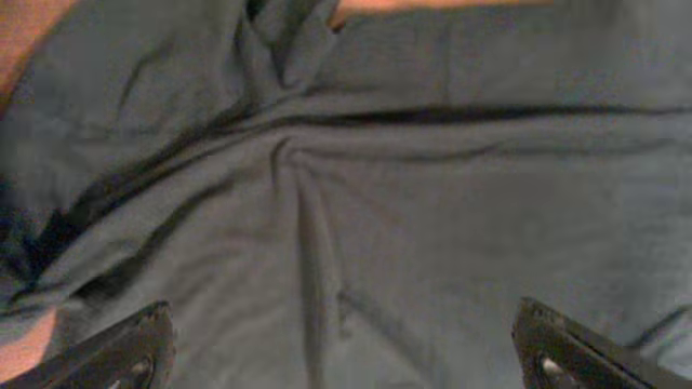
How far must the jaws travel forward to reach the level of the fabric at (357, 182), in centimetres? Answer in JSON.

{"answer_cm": 19.4}

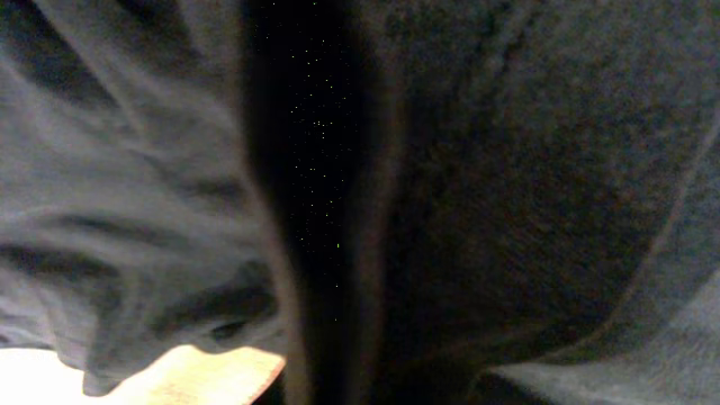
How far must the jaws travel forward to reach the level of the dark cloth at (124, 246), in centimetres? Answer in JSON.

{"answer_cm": 8.6}

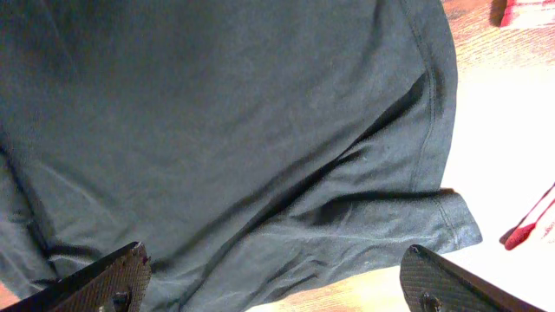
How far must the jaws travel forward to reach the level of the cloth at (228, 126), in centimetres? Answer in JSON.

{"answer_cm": 21.1}

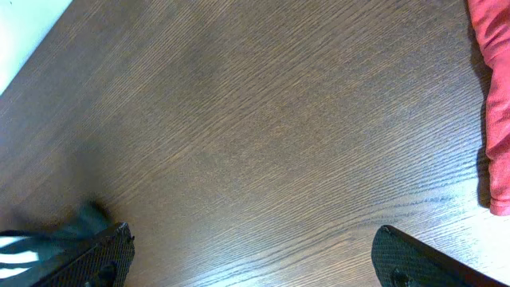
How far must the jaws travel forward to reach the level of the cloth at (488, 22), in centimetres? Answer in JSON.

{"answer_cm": 14.9}

